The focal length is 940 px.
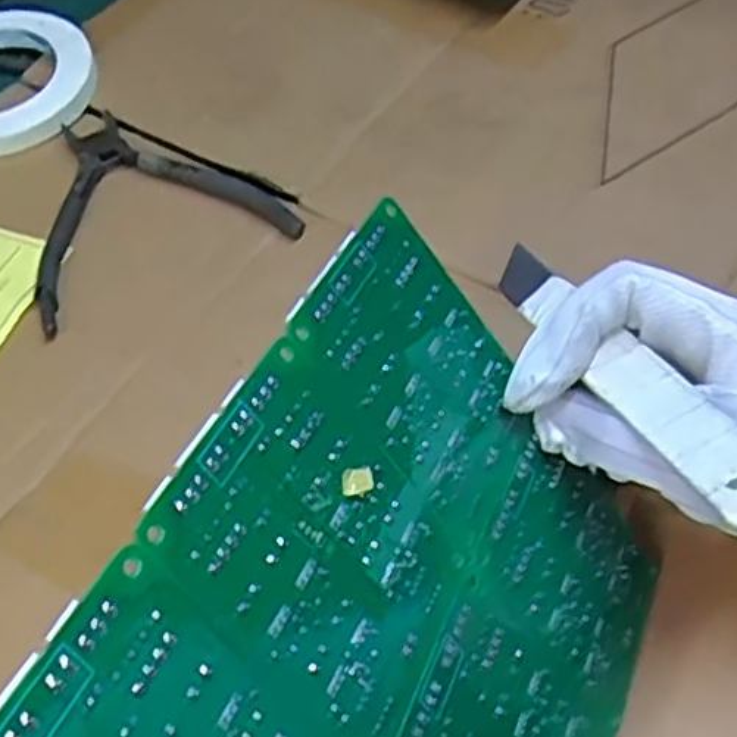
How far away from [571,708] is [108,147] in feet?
1.20

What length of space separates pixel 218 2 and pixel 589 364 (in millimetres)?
378

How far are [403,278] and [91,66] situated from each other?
13.06 inches

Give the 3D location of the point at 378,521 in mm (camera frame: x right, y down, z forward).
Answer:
(3, 40, 248)

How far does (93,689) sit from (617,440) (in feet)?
0.56

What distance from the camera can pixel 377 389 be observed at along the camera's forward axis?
261 millimetres

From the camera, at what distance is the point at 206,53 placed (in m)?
0.54

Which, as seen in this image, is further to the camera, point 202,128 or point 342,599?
point 202,128

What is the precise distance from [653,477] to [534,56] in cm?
34.3

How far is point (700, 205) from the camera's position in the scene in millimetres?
467

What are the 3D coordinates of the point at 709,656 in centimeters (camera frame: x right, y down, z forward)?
(12.3, 10.4, 33.7)

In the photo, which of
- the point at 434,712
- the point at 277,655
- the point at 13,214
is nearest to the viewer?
the point at 277,655

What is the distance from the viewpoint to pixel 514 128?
532 millimetres

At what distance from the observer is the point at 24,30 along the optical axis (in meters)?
0.55

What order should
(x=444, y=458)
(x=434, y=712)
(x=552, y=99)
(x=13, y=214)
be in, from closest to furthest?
(x=434, y=712)
(x=444, y=458)
(x=13, y=214)
(x=552, y=99)

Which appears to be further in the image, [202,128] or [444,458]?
[202,128]

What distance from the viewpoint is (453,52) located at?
56.2cm

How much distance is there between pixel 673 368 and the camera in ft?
0.93

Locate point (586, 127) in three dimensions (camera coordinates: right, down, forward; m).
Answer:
(0.120, -0.133, 0.514)

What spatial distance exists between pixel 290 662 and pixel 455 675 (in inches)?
2.34

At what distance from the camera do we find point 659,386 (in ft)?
0.93

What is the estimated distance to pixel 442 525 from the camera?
268 millimetres

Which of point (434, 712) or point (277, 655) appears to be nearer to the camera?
point (277, 655)
